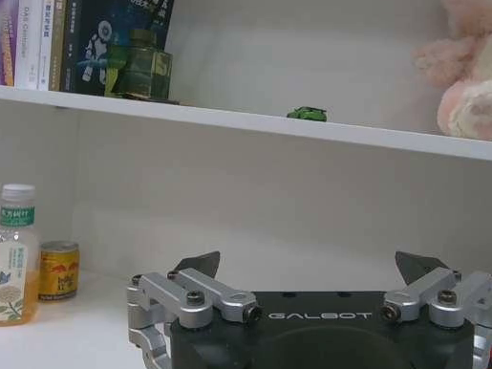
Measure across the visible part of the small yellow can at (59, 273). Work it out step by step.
True size ~ 9.7 cm
Edge pixels: (59, 241), (59, 299)
Apparent size = 299 - 241 = 58 px
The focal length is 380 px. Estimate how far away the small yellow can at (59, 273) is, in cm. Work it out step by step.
Depth = focal length * true size / apparent size = 380 * 9.7 / 58 = 63.6 cm
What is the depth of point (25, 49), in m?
0.56
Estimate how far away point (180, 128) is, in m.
0.71
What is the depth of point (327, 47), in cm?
63.4
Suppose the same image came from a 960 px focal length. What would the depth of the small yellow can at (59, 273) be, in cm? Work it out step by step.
Depth = focal length * true size / apparent size = 960 * 9.7 / 58 = 160.6 cm
